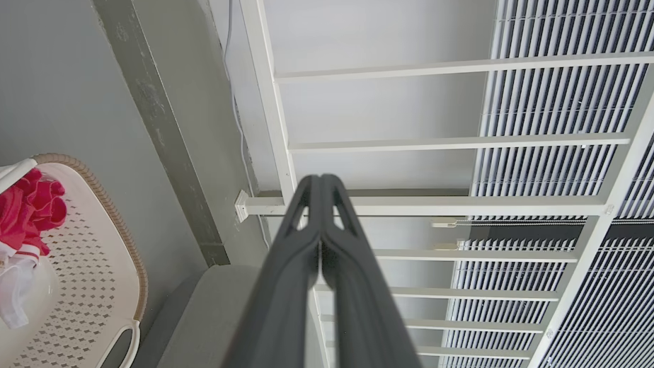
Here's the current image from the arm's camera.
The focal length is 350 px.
- I'd like the distance from the camera to the basket at (x=88, y=299). [inches] Use a full sentence.
- The z-distance from the camera to the basket at (x=88, y=299) is 19.5 inches.
- How far from the camera would you say the surface at (x=44, y=69) is (inches)? Tell me briefly.
- The surface at (x=44, y=69) sits 18.6 inches from the camera.
- Distance of the surface at (x=260, y=145) from the lens (inches)? Use a full sentence.
- Measured from the camera, the surface at (x=260, y=145) is 45.0 inches away.
- Estimate depth: the surface at (x=519, y=352). [inches] Use a full sentence.
- Measured from the camera, the surface at (x=519, y=352) is 51.9 inches away.
- Estimate depth: the surface at (x=544, y=54). [inches] Tell me briefly.
- The scene depth at the surface at (x=544, y=54) is 29.3 inches.
